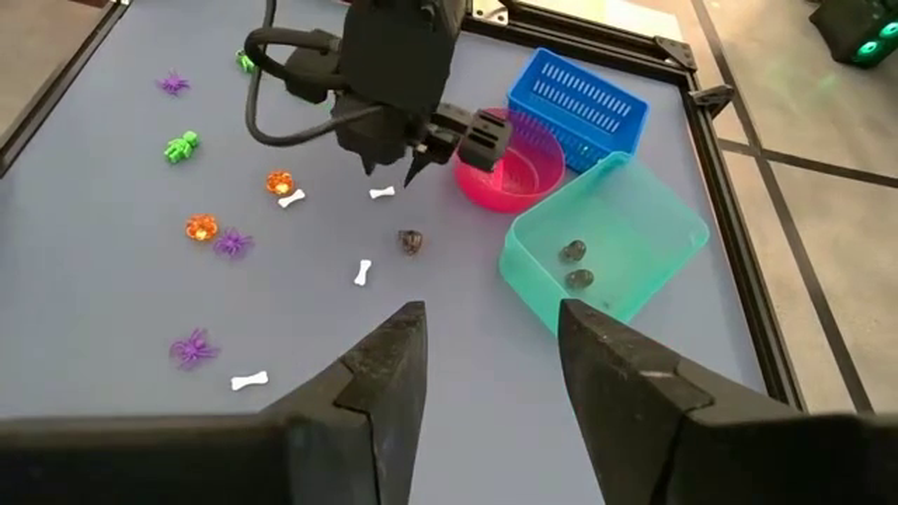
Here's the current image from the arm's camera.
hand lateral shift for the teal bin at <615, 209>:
right 178 millimetres
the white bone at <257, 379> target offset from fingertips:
left 156 millimetres, down 157 millimetres, forward 192 millimetres
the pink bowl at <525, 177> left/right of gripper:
right
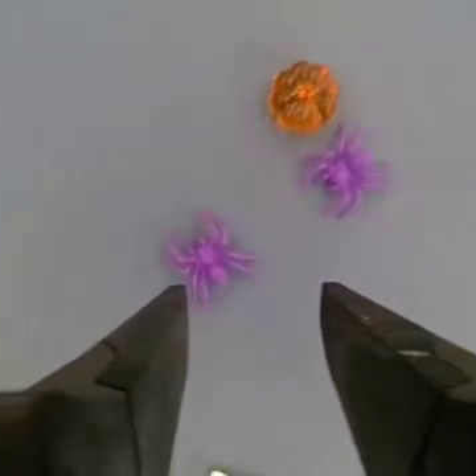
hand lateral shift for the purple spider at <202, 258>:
left 14 millimetres
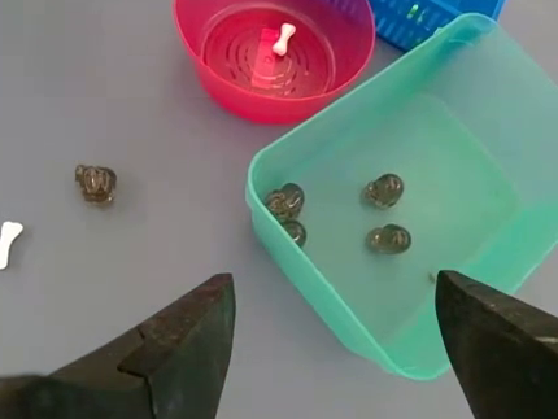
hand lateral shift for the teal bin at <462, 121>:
right 110 millimetres
